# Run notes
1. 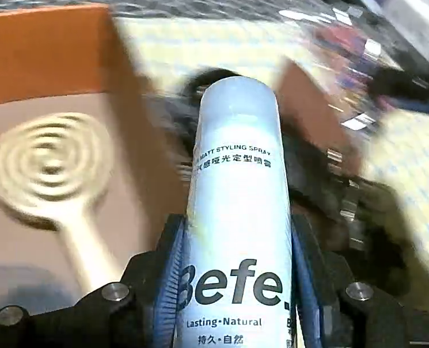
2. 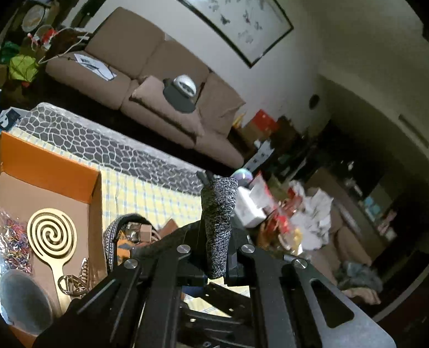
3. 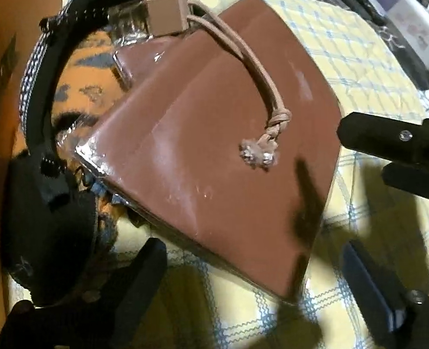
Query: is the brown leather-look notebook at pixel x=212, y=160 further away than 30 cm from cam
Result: No
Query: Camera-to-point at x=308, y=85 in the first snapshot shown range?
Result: 33.7 cm
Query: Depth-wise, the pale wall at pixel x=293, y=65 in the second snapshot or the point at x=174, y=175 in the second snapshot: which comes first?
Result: The point at x=174, y=175 in the second snapshot
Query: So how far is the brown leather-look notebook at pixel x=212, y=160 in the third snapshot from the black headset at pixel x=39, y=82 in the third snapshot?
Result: 9.2 cm
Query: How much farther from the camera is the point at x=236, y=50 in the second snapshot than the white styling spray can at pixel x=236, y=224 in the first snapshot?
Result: 148.6 cm
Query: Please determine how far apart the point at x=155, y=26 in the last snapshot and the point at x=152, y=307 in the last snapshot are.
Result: 14.7 cm
